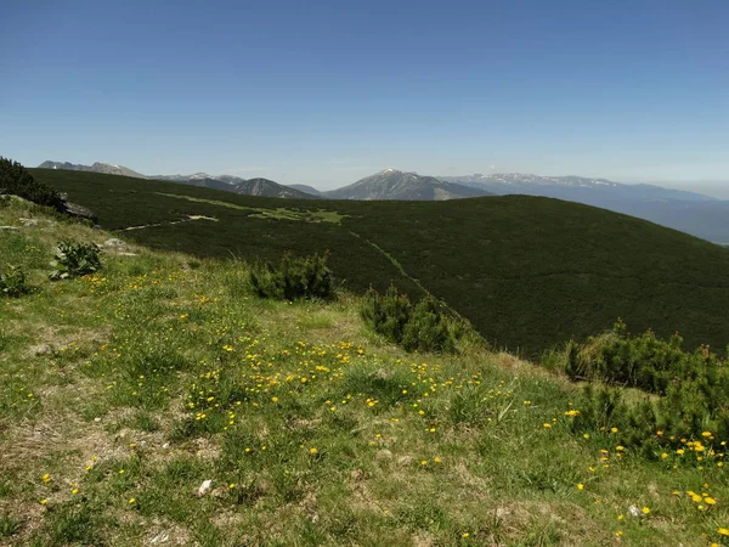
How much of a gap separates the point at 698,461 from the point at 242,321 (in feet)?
31.1

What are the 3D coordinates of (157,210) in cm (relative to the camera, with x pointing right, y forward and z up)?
(-3802, 7744, 1149)

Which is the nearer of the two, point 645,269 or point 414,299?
point 414,299

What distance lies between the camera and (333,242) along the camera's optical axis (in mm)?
72000

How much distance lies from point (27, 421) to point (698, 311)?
71.1m

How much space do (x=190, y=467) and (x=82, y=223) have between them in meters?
28.1

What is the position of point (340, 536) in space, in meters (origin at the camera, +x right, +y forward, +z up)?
(-0.25, 4.39, -2.74)

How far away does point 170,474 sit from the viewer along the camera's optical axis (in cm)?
538

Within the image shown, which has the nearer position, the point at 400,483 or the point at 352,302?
the point at 400,483

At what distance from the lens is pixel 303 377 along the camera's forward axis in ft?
26.2

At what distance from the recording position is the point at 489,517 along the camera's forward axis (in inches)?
180

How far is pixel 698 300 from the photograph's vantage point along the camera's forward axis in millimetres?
59594

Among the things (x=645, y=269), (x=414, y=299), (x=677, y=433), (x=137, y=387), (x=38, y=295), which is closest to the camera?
(x=677, y=433)

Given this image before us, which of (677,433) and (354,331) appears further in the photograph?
(354,331)

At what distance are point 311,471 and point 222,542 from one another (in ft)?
4.49

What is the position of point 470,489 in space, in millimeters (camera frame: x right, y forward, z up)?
(1293, 5133, -2624)

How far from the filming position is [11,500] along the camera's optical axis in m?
4.80

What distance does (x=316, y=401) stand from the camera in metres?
7.18

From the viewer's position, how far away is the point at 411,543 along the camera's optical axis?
4.25 metres

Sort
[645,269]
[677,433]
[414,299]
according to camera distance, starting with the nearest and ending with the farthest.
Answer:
1. [677,433]
2. [414,299]
3. [645,269]

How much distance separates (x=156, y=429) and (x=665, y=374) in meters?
10.2

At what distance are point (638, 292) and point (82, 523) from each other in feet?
235

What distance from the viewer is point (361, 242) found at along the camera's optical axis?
74188 mm
